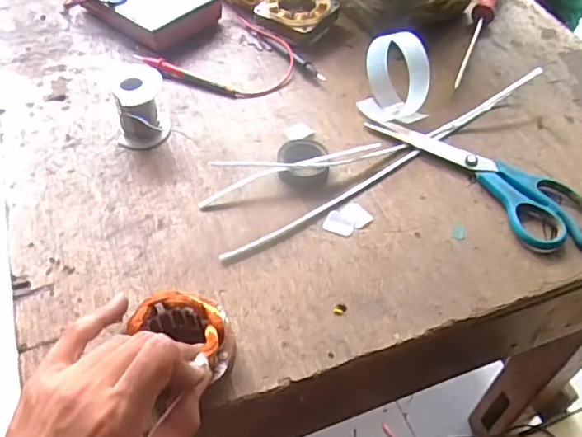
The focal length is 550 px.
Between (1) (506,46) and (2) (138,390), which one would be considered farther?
(1) (506,46)

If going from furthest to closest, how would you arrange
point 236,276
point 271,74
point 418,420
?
1. point 418,420
2. point 271,74
3. point 236,276

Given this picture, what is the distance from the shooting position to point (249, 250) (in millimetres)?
449

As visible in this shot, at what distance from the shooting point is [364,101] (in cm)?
56.8

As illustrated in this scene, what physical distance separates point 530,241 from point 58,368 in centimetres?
36.8

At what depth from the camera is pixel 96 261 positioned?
443mm

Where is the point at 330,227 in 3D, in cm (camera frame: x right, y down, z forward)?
(3.4, 0.7, 47.0)

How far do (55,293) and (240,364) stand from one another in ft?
0.508

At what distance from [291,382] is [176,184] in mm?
211

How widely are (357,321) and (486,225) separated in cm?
15.1

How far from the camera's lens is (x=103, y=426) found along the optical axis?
0.278m

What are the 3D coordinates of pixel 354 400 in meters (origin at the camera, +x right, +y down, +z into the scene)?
(0.051, 0.147, 0.448)

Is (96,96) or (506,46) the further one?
(506,46)

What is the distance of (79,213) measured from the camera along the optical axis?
0.475m

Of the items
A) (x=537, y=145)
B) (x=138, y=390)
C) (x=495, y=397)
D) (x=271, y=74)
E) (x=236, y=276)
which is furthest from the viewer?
(x=495, y=397)

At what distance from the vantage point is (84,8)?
0.673 meters

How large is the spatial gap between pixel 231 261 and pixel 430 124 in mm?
255

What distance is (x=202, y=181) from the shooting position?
500 millimetres

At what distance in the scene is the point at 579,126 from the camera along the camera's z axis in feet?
1.844

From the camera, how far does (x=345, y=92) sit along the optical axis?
23.02 inches

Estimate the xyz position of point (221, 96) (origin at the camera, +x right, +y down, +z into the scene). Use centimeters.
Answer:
(-7.2, -12.6, 57.6)

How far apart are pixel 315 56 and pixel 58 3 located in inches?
12.92

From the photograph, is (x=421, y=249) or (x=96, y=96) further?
(x=96, y=96)
